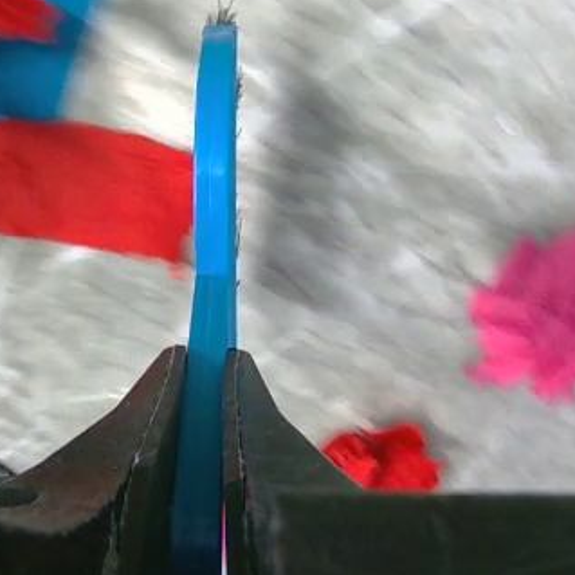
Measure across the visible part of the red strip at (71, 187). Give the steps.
Actual size ≈ 4.8 cm
Edge pixels: (63, 242), (82, 125)
Size in pixels = sqrt((82 - 63)^2 + (242 - 125)^2) = 119 px
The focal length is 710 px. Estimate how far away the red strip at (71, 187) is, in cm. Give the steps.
Distance from the camera = focal length * actual size / size in pixels = 710 * 4.8 / 119 = 28.6 cm
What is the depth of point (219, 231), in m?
0.15
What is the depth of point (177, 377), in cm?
11.9
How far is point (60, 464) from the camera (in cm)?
8.4
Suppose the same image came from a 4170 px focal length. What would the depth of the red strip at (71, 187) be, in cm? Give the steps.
Distance from the camera = focal length * actual size / size in pixels = 4170 * 4.8 / 119 = 168.2 cm
